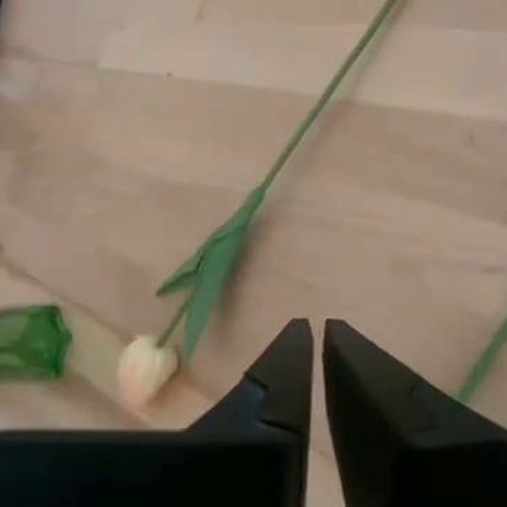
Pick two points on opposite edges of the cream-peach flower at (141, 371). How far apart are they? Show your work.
Real size ~ 3.4 cm
Opposite edges: (121, 354), (162, 388)
Size in pixels = sqrt((162 - 121)**2 + (388 - 354)**2) = 53 px
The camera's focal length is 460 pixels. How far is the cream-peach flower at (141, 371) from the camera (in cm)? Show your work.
Depth = focal length * real size / size in pixels = 460 * 3.4 / 53 = 29.5 cm
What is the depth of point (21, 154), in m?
0.431
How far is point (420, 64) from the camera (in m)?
0.247
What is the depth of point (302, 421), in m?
0.061
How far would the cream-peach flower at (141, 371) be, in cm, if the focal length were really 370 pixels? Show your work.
Depth = focal length * real size / size in pixels = 370 * 3.4 / 53 = 23.7 cm
